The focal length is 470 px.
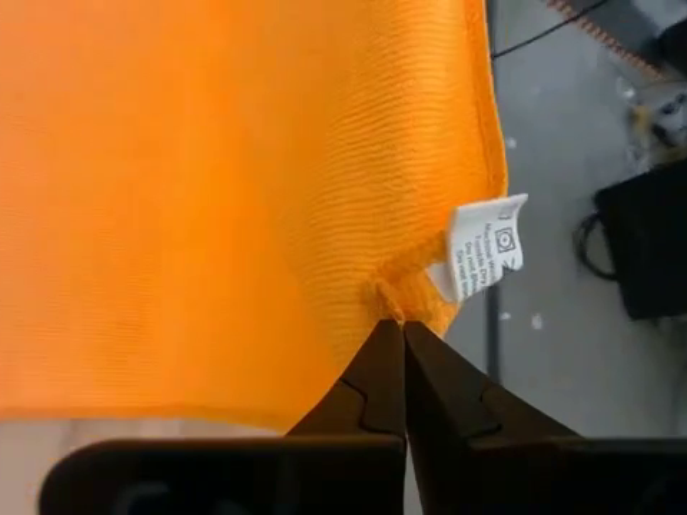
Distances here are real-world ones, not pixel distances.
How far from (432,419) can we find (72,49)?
0.882 feet

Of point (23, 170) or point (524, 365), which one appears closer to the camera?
point (23, 170)

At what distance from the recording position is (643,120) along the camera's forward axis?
243.4cm

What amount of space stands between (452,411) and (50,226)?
226 mm

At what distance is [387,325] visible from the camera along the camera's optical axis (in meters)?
0.10

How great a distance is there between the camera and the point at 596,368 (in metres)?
1.74

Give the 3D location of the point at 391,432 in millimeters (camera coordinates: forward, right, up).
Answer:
(59, 6, -22)

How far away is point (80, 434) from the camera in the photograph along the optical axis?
0.21m

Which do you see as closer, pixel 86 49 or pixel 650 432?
pixel 86 49

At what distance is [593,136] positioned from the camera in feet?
7.01

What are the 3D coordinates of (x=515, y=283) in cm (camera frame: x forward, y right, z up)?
(163.4, 61.8, -9.5)

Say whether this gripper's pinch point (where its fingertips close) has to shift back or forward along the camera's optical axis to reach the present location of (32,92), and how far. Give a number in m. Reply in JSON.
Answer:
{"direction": "forward", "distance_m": 0.129}

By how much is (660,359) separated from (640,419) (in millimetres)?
330

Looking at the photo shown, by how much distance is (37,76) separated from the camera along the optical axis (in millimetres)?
239

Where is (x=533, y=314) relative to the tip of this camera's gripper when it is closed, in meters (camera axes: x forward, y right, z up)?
(1.530, 0.667, -0.184)

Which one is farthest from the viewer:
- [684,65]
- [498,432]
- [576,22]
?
[684,65]

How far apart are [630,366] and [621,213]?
635 millimetres

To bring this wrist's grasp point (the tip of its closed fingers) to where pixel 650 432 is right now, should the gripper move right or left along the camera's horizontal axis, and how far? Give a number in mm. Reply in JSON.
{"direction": "right", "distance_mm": 1242}

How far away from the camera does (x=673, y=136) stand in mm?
2451

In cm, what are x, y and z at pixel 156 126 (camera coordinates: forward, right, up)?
(25.2, -9.9, 7.0)

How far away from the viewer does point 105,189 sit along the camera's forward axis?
24.0cm

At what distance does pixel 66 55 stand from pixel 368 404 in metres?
0.26

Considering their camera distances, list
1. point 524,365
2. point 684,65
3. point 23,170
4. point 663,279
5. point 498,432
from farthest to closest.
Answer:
1. point 684,65
2. point 663,279
3. point 524,365
4. point 23,170
5. point 498,432

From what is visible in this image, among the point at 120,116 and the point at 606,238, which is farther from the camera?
the point at 606,238

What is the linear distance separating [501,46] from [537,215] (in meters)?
0.76

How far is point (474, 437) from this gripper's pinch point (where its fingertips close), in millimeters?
50

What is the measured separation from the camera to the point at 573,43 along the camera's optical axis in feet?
7.43
